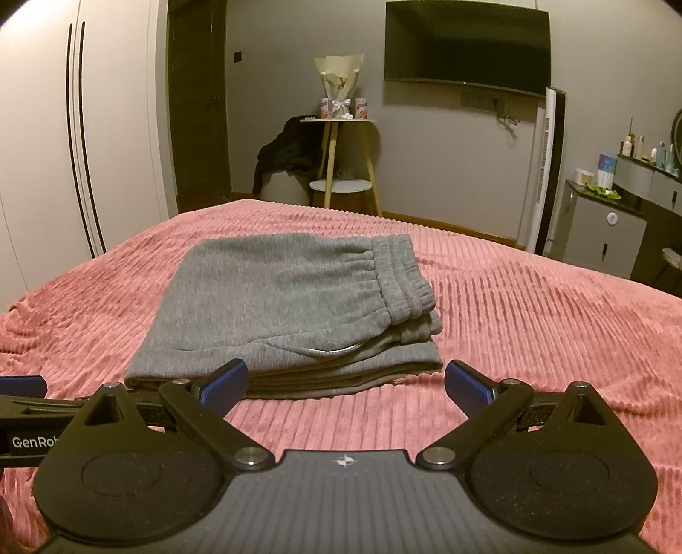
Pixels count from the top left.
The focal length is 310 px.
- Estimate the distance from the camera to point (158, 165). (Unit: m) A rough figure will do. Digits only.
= 1.3
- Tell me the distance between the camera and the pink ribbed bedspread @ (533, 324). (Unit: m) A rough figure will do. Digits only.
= 0.4
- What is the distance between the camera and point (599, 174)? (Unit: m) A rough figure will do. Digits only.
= 1.2
